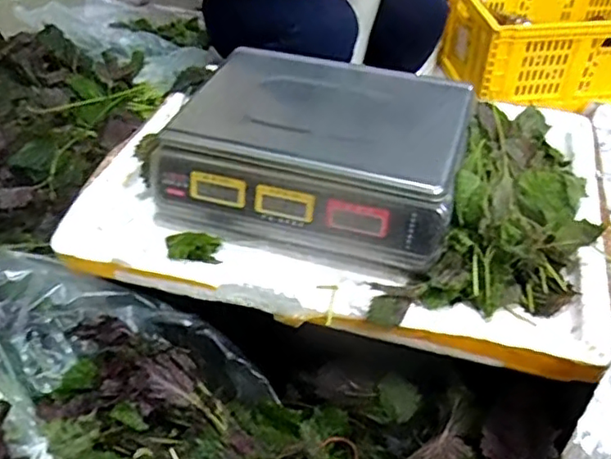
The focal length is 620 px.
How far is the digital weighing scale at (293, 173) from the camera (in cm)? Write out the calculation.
Endpoints: (157, 137), (453, 195)
Real size ≈ 37.4 cm
Size in pixels = sqrt((453 - 157)^2 + (195 - 137)^2) = 302 px
Distance = focal length * real size / size in pixels = 620 * 37.4 / 302 = 76.8 cm
